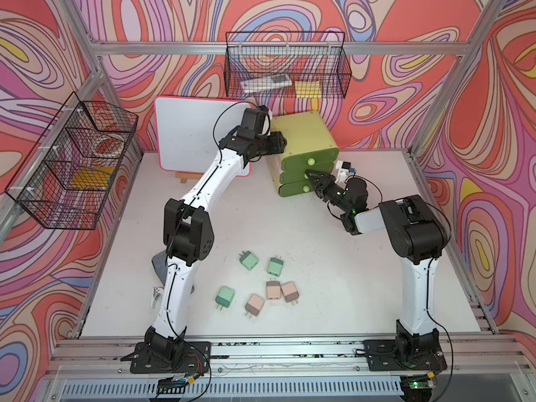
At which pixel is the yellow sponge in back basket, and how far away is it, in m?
(314, 88), 0.927 m
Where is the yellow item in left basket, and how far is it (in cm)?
(83, 177), 72.7 cm
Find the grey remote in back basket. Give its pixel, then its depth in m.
(266, 83), 0.905 m
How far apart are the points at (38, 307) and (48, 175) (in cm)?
32.6
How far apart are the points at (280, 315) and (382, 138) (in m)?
0.830
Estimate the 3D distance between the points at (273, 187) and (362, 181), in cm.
35.4
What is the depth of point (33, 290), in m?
0.705
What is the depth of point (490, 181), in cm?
84.2
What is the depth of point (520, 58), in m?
0.745
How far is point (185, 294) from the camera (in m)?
0.624
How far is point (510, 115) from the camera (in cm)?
77.4
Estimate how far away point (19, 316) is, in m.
0.657
